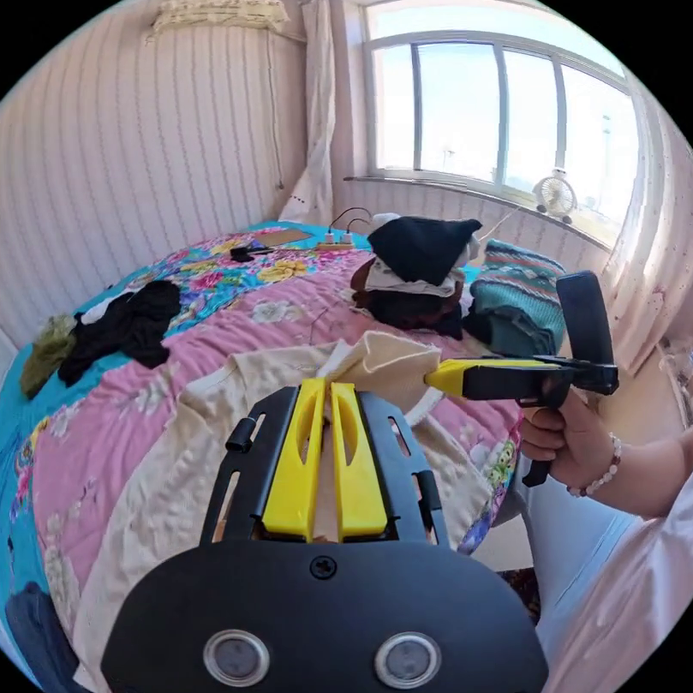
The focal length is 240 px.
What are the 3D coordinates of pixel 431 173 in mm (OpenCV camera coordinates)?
(708, -1450, 1680)

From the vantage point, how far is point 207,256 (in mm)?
1350

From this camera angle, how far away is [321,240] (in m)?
1.463

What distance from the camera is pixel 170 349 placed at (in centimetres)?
61.9

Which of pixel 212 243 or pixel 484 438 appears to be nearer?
pixel 484 438

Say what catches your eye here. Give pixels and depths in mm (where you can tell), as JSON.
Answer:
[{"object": "small fan", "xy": [556, 195]}, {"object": "teal knit sweater", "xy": [518, 288], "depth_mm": 622}, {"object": "cream-white long sleeve shirt", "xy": [176, 474], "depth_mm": 316}, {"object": "pink bedspread", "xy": [90, 439]}]

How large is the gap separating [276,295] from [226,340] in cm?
28.0

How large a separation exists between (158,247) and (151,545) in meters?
1.986

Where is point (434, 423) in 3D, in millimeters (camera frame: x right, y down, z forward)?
(170, 143, 427)

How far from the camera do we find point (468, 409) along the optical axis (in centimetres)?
48.9

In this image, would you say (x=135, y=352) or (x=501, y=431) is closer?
(x=501, y=431)

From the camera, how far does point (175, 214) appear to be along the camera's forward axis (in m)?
1.425

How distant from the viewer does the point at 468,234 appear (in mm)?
629

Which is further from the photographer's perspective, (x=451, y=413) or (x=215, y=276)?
(x=215, y=276)

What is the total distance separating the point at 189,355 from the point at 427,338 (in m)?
0.684

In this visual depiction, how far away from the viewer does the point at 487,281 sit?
678 millimetres

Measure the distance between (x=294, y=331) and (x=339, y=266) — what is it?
0.546 meters

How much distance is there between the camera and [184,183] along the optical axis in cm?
135.5
